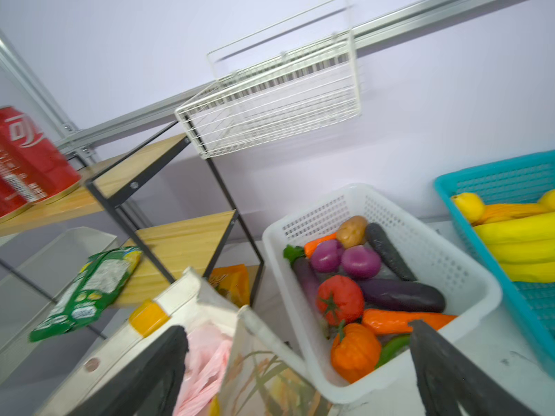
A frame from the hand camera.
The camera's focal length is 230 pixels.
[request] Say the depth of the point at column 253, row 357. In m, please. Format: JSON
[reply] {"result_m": 0.237}
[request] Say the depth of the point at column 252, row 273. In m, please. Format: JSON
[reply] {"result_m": 0.582}
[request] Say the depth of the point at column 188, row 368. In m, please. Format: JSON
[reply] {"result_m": 0.270}
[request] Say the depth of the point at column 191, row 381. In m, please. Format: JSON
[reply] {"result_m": 0.257}
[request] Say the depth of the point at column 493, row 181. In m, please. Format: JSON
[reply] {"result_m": 0.431}
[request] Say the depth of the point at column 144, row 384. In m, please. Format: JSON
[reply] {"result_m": 0.075}
